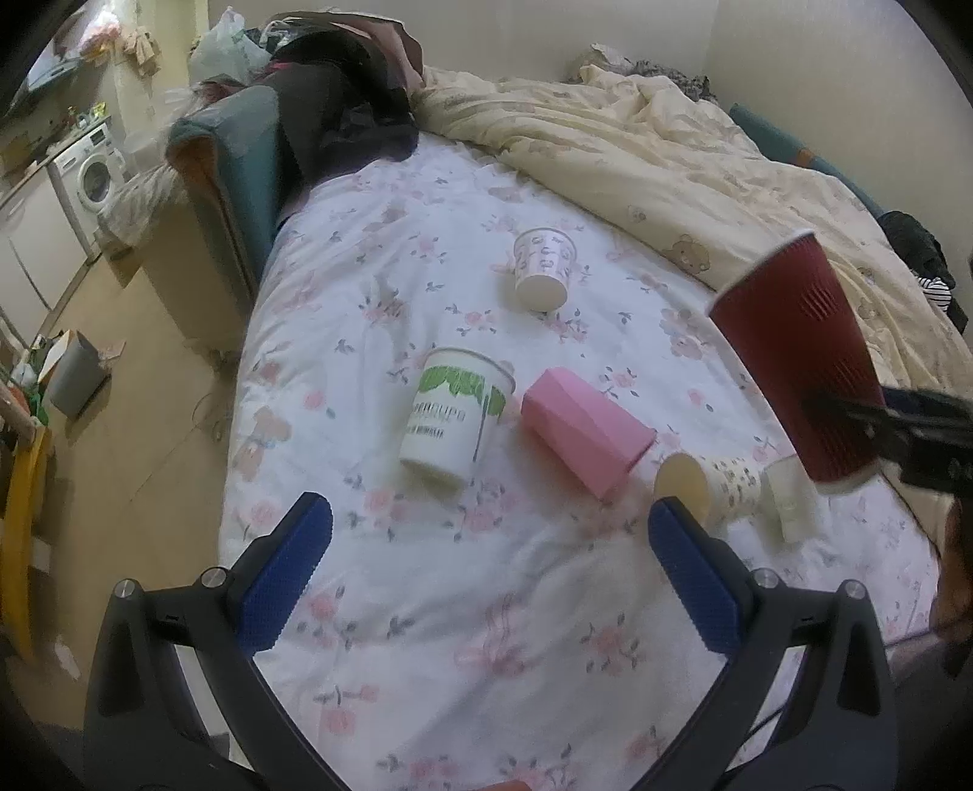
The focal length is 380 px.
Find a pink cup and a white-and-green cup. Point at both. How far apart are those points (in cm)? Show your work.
Pink cup: pixel (584, 432), depth: about 25.2 cm
White-and-green cup: pixel (452, 419), depth: about 23.8 cm
Difference across the image: about 8.9 cm
Depth difference = 25.2 - 23.8 = 1.4 cm
Distance = sqrt(difference across the image^2 + depth difference^2) = sqrt(8.9^2 + 1.4^2) = 9.0 cm
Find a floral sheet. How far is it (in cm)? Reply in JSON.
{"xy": [425, 609], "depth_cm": 21.5}
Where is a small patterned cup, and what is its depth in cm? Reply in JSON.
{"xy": [541, 266], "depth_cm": 35.0}
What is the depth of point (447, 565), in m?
0.233
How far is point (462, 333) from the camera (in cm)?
35.3
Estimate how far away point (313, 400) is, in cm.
28.1
